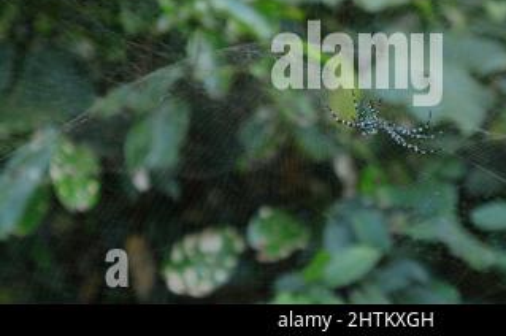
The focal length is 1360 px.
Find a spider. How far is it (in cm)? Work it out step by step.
Location: (378, 124)
Edge pixels: (327, 106), (433, 149)
Apparent size = sqrt((433 - 327)^2 + (149 - 106)^2) = 114 px
Actual size ≈ 8.7 cm
Depth = focal length * actual size / apparent size = 1360 * 8.7 / 114 = 103.8 cm
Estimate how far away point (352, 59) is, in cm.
103.7
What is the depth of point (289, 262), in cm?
103.8
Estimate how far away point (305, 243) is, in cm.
104.1
